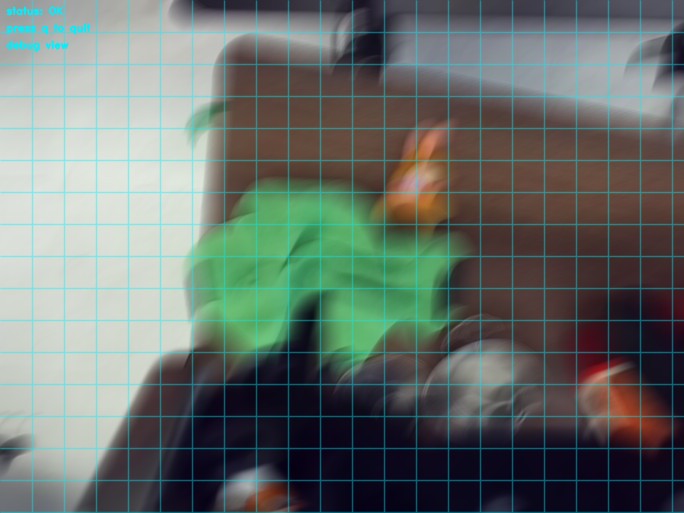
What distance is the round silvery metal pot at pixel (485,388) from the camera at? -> 528 mm
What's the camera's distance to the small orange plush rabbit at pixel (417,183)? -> 437 mm
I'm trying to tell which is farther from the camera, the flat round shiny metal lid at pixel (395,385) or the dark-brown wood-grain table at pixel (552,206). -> the flat round shiny metal lid
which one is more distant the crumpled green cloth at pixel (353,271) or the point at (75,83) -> the point at (75,83)
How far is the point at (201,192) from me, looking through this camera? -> 1294 mm
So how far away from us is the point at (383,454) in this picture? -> 85 mm
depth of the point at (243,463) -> 113 mm
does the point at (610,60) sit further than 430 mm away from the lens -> yes
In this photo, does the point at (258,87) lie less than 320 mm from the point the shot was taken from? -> no
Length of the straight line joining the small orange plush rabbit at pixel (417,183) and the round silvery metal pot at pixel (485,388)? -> 233 mm
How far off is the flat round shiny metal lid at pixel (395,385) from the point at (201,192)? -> 888 mm
